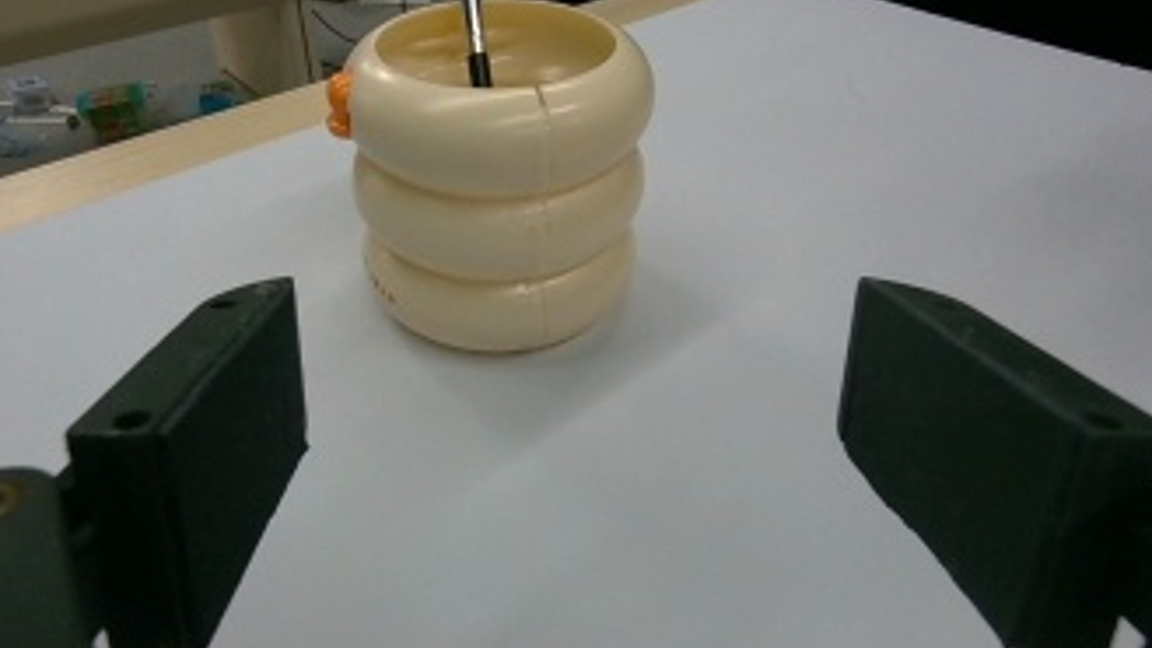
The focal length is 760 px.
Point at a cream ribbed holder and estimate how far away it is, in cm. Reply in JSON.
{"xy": [498, 173], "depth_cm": 21.9}
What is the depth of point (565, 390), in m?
0.26
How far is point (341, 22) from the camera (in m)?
2.31
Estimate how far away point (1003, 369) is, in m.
0.07
